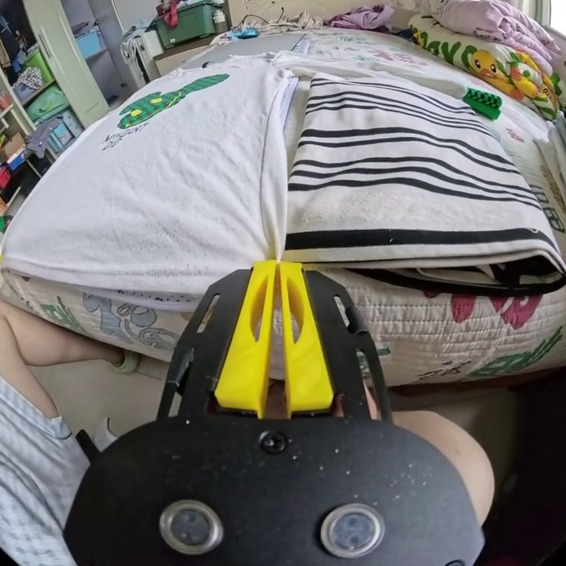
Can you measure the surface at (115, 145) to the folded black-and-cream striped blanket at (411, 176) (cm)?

My estimate is 49.3 cm.

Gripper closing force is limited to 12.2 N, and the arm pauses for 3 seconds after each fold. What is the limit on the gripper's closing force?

The gripper's closing force is limited to 12.2 N.

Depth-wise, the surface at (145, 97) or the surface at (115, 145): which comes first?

The surface at (115, 145), it seems.

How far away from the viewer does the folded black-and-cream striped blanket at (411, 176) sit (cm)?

Around 18.0 cm.

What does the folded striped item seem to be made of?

Soft fabric

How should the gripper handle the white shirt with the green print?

Pinch it lightly by the edge and move it slowly so the fabric doesn't bunch up or stretch.

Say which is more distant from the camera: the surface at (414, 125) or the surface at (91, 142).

The more distant is the surface at (91, 142).

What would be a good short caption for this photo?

Gripper handling laundry on a bed

